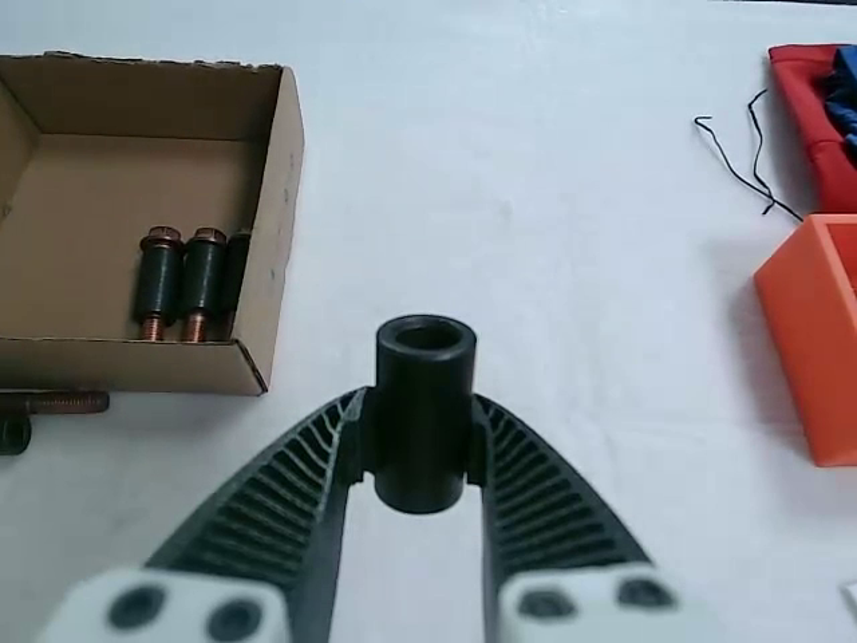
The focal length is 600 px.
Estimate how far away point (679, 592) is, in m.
0.08
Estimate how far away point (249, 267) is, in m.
0.24
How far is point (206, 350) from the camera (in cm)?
22.9
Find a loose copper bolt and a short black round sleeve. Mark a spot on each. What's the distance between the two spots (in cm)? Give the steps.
Loose copper bolt: pixel (54, 399), depth ≈ 25.7 cm
Short black round sleeve: pixel (425, 403), depth ≈ 12.2 cm
Offset across the image ≈ 16.2 cm
Depth offset = 25.7 - 12.2 = 13.5 cm
Distance = sqrt(offset across the image^2 + depth offset^2) = sqrt(16.2^2 + 13.5^2) = 21.1 cm
